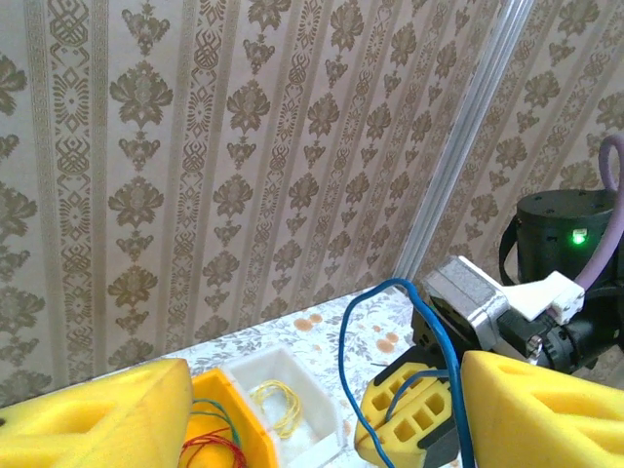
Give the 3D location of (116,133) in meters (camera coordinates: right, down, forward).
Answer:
(-0.228, -0.116, 0.432)

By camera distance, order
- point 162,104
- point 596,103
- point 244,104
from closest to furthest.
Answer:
point 162,104
point 244,104
point 596,103

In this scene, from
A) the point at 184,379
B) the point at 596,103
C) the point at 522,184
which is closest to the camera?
the point at 184,379

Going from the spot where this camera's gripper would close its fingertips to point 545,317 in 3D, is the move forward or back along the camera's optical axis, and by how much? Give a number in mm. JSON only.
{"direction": "forward", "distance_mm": 91}

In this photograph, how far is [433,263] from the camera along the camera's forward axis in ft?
3.294

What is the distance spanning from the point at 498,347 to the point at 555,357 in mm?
77

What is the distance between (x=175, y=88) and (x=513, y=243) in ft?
1.308

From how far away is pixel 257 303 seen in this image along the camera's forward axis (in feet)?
2.452

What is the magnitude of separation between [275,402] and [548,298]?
525mm

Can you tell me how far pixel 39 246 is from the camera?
43.9cm

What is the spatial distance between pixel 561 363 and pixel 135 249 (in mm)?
496

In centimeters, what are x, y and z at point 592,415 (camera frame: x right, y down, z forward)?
(5.1, 3.3, 6.9)

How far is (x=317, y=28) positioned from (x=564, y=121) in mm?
537

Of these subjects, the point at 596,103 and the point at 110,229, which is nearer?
the point at 110,229

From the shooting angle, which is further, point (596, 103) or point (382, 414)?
point (596, 103)

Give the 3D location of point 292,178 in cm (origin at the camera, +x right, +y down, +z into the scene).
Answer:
(-3.9, -9.4, 64.3)

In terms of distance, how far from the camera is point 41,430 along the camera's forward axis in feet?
0.216

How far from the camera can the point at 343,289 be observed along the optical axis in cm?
92.9

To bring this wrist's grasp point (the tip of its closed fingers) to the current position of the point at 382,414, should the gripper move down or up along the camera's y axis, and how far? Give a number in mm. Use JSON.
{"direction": "down", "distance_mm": 73}

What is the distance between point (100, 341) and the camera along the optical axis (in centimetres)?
55.7

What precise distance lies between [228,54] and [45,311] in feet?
1.317

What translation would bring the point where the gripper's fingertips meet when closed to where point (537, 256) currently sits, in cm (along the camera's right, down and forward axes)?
(14.2, -2.0, 15.0)

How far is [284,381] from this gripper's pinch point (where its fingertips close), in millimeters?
579

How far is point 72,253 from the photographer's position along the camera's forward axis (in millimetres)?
469

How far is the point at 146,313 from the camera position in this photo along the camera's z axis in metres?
0.586

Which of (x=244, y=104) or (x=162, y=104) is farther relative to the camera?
(x=244, y=104)

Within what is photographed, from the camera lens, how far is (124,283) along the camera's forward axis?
536 millimetres
